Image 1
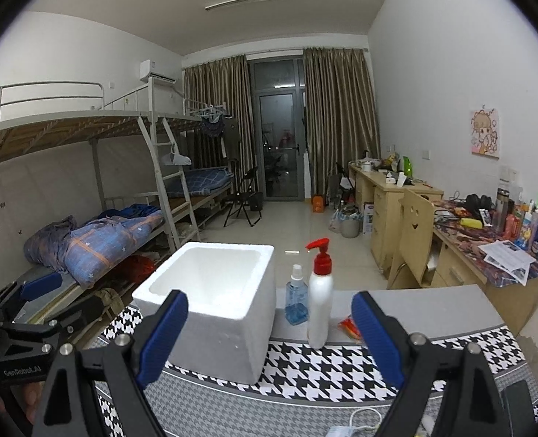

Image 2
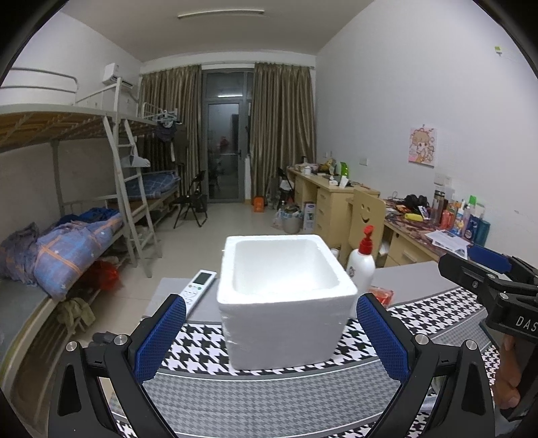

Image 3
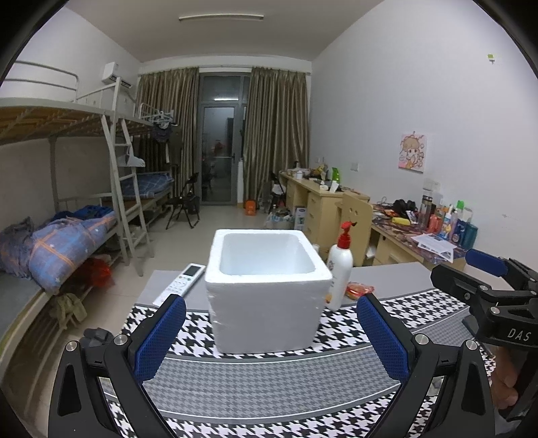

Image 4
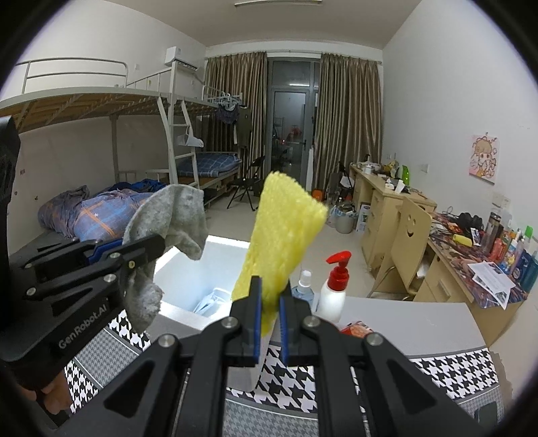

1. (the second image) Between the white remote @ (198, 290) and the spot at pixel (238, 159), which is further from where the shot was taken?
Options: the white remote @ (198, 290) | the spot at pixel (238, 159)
the spot at pixel (238, 159)
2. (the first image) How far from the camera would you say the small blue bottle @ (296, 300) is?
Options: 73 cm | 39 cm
39 cm
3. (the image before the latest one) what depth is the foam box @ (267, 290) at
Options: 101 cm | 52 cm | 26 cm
26 cm
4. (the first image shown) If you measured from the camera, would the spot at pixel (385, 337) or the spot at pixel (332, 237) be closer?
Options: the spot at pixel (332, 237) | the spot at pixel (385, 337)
the spot at pixel (385, 337)
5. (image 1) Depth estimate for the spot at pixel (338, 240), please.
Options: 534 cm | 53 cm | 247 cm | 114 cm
247 cm
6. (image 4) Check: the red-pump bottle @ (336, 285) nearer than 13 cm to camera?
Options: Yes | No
No
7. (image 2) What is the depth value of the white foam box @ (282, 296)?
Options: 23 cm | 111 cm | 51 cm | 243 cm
23 cm
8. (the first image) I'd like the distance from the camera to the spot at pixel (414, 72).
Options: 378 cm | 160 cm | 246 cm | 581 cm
160 cm
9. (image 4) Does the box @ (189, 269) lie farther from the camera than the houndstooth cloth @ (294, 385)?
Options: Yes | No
Yes
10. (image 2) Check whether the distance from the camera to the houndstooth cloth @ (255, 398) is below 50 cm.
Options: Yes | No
Yes
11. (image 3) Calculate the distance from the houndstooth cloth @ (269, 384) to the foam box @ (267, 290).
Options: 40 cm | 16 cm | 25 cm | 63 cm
16 cm
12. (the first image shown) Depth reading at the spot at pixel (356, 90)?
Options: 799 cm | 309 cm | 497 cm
309 cm
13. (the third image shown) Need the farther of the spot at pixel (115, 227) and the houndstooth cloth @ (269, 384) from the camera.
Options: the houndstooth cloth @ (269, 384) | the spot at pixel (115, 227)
the spot at pixel (115, 227)
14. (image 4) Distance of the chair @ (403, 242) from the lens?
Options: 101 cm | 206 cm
101 cm
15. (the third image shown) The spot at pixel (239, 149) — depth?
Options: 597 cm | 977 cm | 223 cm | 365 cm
365 cm
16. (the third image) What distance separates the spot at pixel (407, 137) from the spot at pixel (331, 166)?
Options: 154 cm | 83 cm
154 cm
